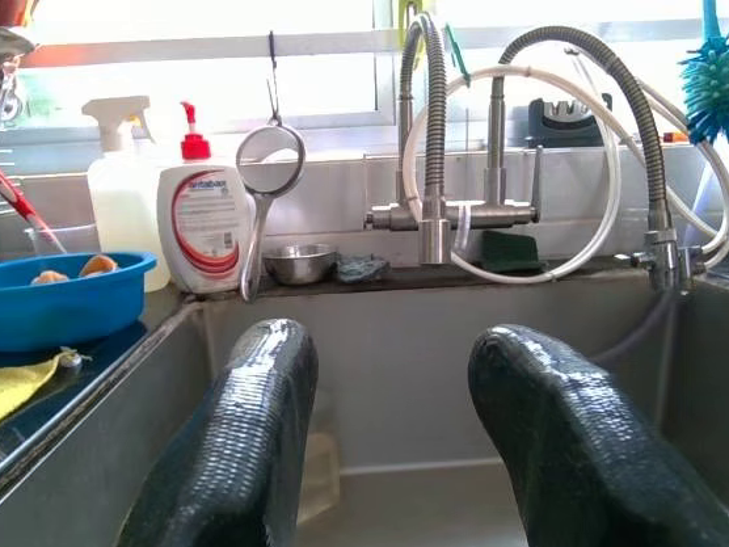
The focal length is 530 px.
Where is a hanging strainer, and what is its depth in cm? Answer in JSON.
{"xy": [269, 164], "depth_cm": 56.5}
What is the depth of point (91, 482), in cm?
30.4
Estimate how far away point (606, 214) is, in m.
0.580
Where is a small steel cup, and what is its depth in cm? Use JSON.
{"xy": [298, 264], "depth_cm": 55.2}
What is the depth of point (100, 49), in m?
0.549
